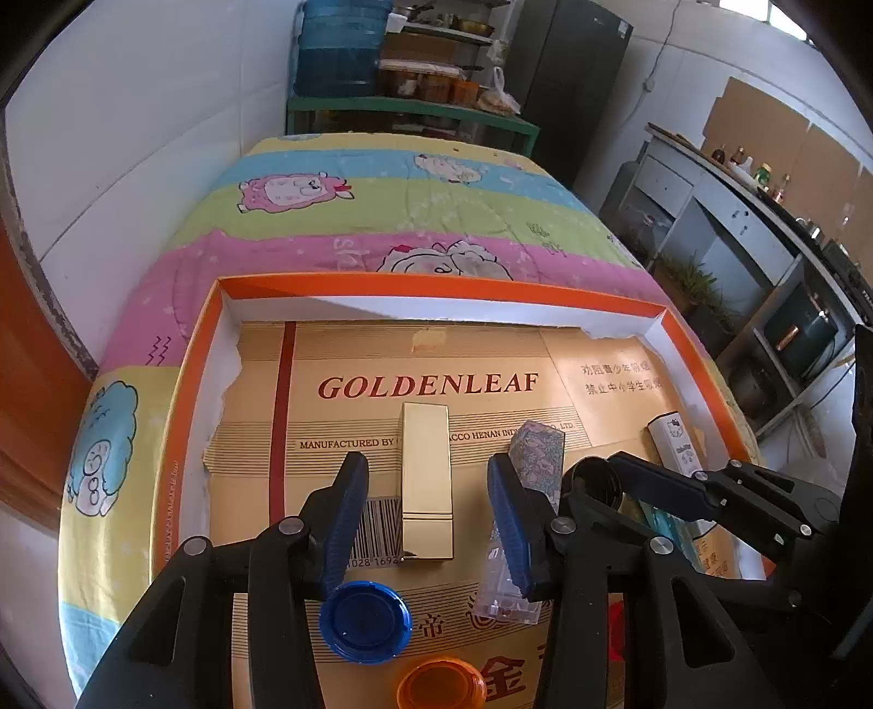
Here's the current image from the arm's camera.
**Can you estimate how far the blue cap located at (x=364, y=620) is from the gold box located at (x=427, y=480), in millimetres?**
55

**What distance is the floral cover from the camera at, in millimetres?**
124

**Width across the gold box, please. Answer in millimetres.**
18

**Now find how far the floral cover located at (x=540, y=459) is from the orange-rimmed tray located at (x=436, y=286). Answer in millimetres.**
100

